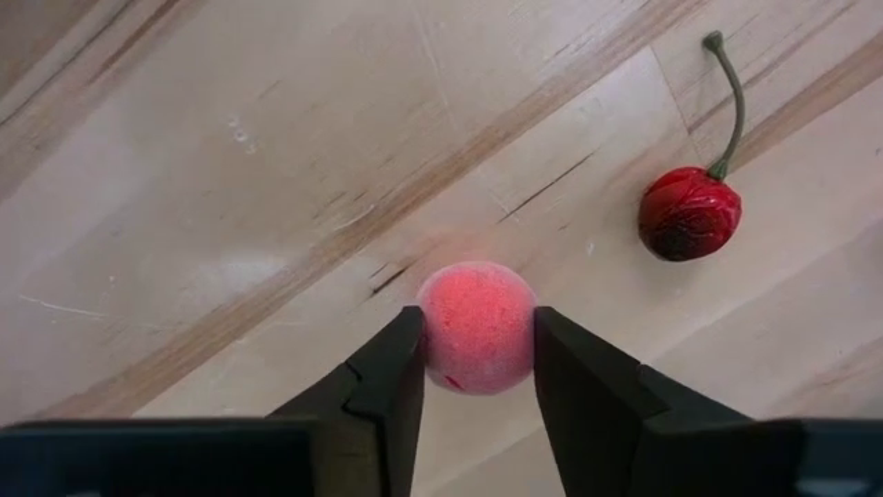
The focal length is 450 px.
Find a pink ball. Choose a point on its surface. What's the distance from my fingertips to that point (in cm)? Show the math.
Where the fingertips would meet: pixel (486, 331), depth ≈ 11.0 cm
Pink ball: pixel (476, 298), depth ≈ 10.2 cm
Ahead = object depth - fingertip depth = 10.2 - 11.0 = -0.8 cm
Right of the fingertips ≈ -0.3 cm
Down from the fingertips ≈ -0.9 cm
Distance = √(ahead² + right² + down²) = √((-0.8)² + (-0.3)² + (-0.9)²) = 1.2 cm
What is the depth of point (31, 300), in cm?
11.1
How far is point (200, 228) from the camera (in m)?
0.110
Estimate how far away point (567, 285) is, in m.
0.130
